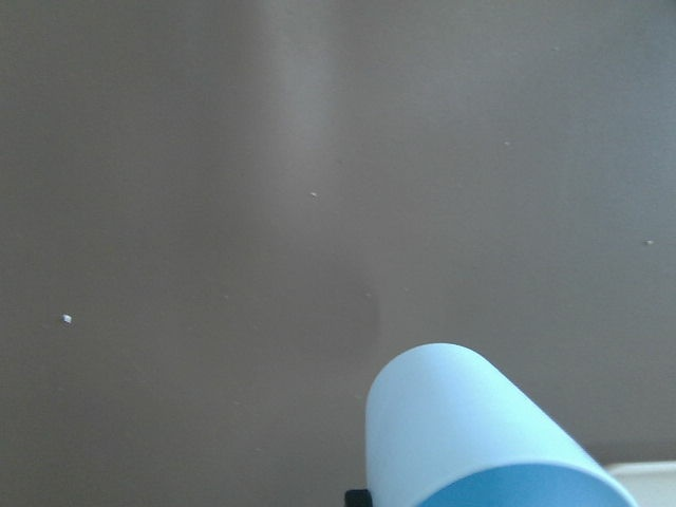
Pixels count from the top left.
Input: Could you tell me how far apart the spot at pixel column 387, row 260 and the spot at pixel column 311, row 417 really are? Round it.
Output: Roughly 9 cm
Input: Who's closer to the camera, the spot at pixel column 573, row 51 or the spot at pixel column 57, row 90?
Output: The spot at pixel column 57, row 90
Input: checking depth order, the spot at pixel column 625, row 455 or the spot at pixel column 31, row 311 nearer the camera?
Output: The spot at pixel column 31, row 311
Input: How far off is the spot at pixel column 387, row 260 from whoever took this picture? Round it.
Output: Roughly 27 cm
Input: How far off is the spot at pixel column 311, row 417 from whoever took this picture? Round it.
Output: Roughly 26 cm
Input: How far away from the viewer does the spot at pixel column 133, row 96 sit? Round it.
Output: Roughly 26 cm
